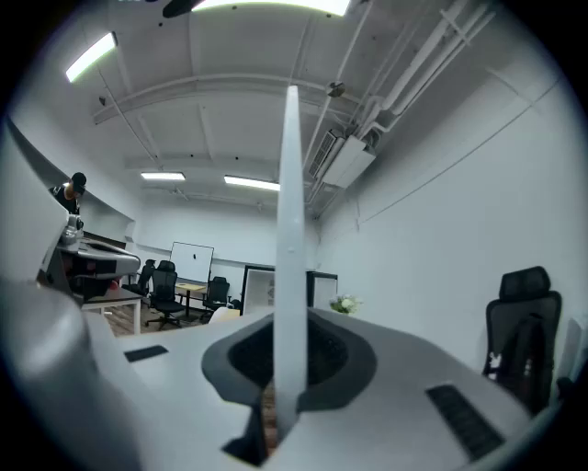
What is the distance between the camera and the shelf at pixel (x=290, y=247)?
around 8 cm

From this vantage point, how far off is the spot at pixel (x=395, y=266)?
around 146 cm

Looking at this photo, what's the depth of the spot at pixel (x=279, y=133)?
around 205 cm

